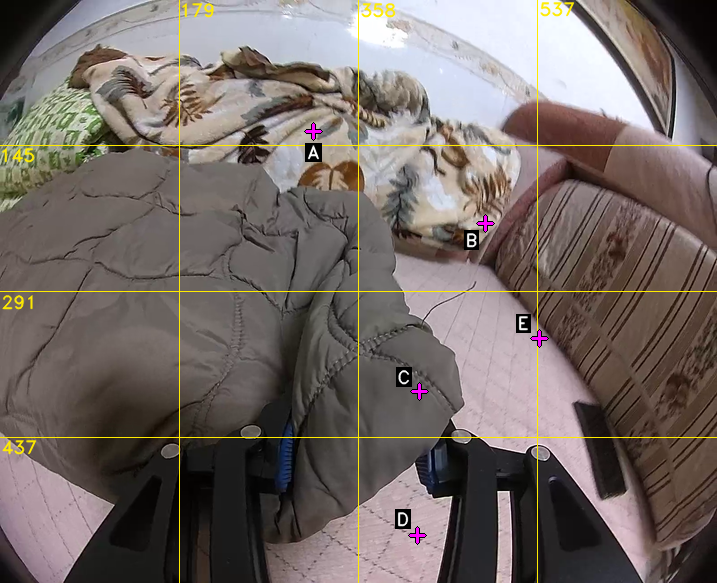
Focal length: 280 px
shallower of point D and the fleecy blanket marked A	point D
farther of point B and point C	point B
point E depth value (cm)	41.3
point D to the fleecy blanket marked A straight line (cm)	53.8
